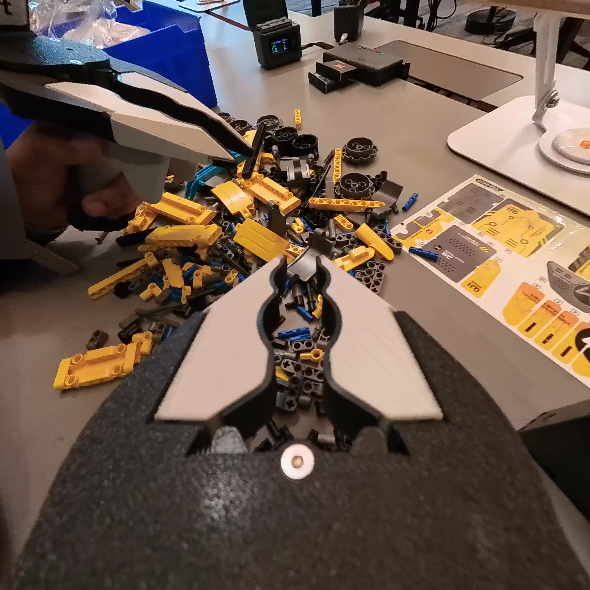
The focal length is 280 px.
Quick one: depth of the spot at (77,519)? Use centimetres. Approx. 5.1 cm.
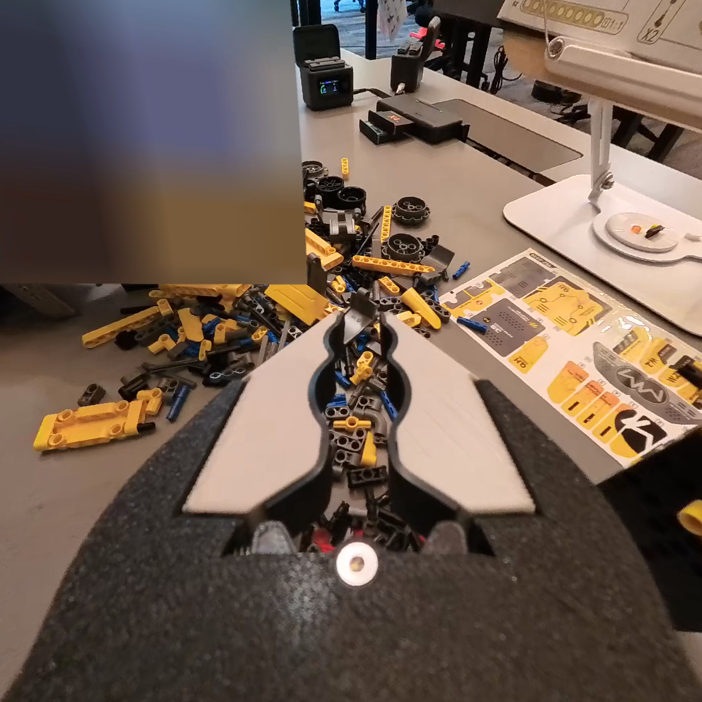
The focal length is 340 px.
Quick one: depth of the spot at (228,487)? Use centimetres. Approx. 6.9 cm.
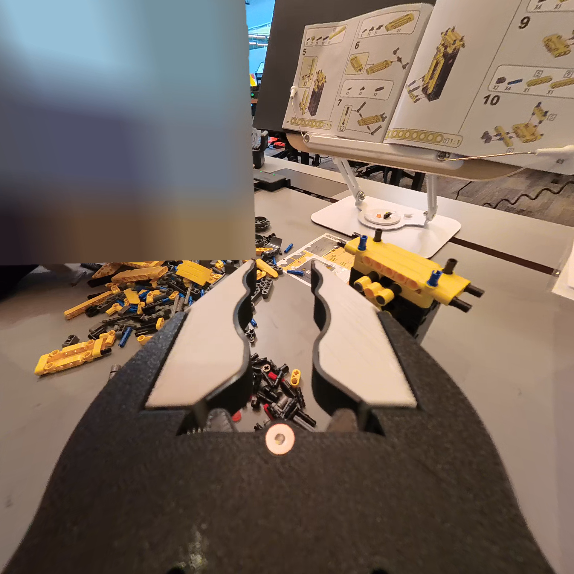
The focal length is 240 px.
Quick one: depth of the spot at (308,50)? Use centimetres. Approx. 34.8 cm.
